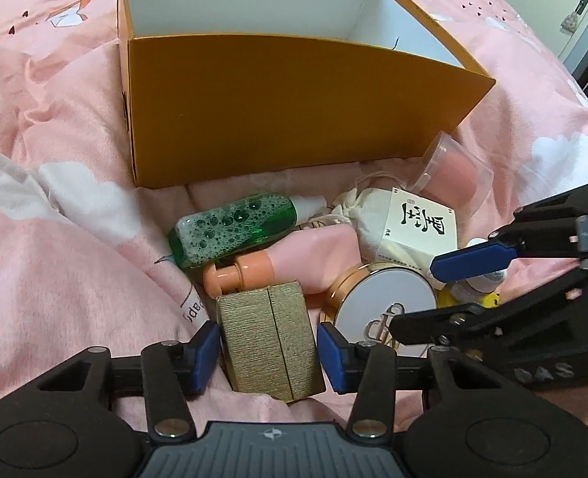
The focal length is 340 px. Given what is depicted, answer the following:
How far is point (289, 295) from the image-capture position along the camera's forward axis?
155 mm

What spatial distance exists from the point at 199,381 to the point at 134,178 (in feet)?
0.514

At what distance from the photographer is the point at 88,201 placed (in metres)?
0.172

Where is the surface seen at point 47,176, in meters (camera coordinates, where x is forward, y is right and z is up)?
(0.167, -0.155, 0.042)

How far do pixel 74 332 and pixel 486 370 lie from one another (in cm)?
13.9

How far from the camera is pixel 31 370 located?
0.078 m

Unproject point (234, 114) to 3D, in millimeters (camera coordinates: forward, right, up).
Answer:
(179, -33, 71)

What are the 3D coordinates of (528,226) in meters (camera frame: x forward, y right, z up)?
(0.151, 0.129, 0.008)

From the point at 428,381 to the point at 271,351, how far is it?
7.8 centimetres

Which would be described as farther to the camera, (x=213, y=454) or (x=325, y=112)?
(x=325, y=112)

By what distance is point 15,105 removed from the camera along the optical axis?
0.188 meters

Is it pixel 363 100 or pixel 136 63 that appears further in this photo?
pixel 363 100

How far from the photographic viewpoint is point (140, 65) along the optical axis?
127 millimetres

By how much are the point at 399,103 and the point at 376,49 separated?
6.2 cm

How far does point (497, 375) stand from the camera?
7.4cm

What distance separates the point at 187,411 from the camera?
6.5 centimetres

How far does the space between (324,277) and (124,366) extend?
0.144 metres

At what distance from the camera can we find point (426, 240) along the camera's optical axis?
0.225m

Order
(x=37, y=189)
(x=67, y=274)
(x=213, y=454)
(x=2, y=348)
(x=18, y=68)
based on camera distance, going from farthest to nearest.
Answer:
1. (x=18, y=68)
2. (x=37, y=189)
3. (x=67, y=274)
4. (x=2, y=348)
5. (x=213, y=454)

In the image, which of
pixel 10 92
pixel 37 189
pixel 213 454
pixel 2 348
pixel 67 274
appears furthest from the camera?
pixel 10 92

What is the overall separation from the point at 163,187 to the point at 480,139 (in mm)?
322

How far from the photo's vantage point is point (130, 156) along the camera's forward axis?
0.691ft

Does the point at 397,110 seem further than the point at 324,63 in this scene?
Yes
